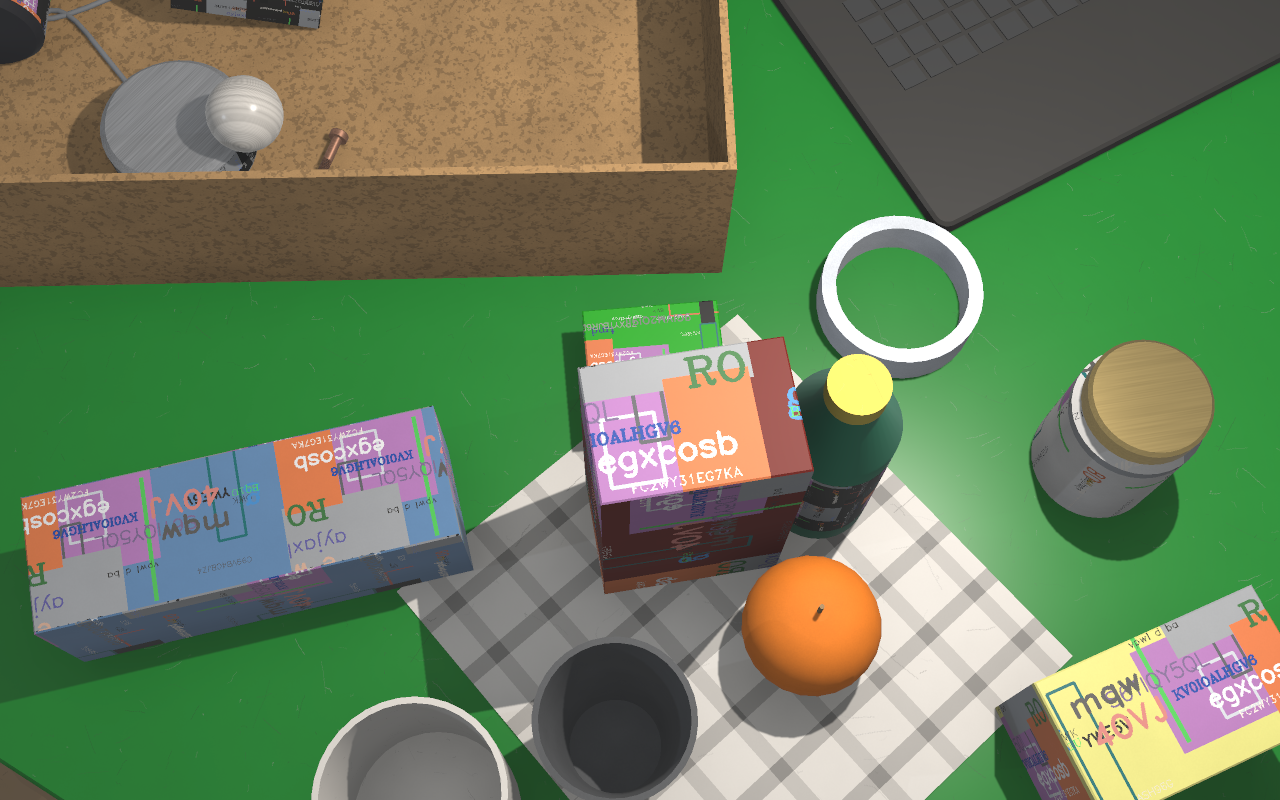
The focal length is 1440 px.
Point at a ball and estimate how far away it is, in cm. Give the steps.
Location: (244, 113)
Edges: (205, 113), (282, 113)
Apparent size = 282 - 205 = 77 px
Actual size ~ 4.2 cm
Distance from the camera = focal length * actual size / apparent size = 1440 * 4.2 / 77 = 78.5 cm
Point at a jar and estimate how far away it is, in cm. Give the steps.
Location: (1122, 428)
Edges: (1074, 381), (1169, 475)
Apparent size = sqrt((1169 - 1074)**2 + (475 - 381)**2) = 134 px
Actual size ~ 6.6 cm
Distance from the camera = focal length * actual size / apparent size = 1440 * 6.6 / 134 = 70.9 cm
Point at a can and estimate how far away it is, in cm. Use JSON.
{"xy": [166, 122], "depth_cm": 83.4}
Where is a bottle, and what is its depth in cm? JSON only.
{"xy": [846, 441], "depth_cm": 67.2}
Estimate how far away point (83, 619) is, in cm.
69.7
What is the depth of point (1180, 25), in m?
0.90
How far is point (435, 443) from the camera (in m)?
0.73
